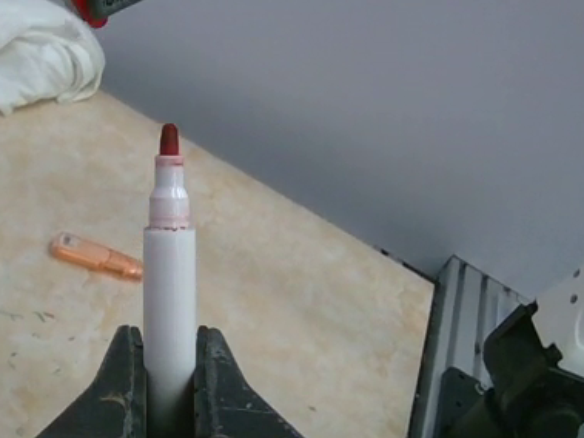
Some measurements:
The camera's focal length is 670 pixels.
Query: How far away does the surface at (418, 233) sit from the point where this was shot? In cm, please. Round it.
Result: It's 87 cm away.
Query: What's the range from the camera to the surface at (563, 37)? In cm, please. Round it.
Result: Estimated at 74 cm.
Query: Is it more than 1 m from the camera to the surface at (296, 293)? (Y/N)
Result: N.
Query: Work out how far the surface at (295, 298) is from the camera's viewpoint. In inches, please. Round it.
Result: I'd say 26 in.
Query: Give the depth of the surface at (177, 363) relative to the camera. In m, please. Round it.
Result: 0.11 m or so.
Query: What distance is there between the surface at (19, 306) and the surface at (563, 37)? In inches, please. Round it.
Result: About 24 in, straight-line.
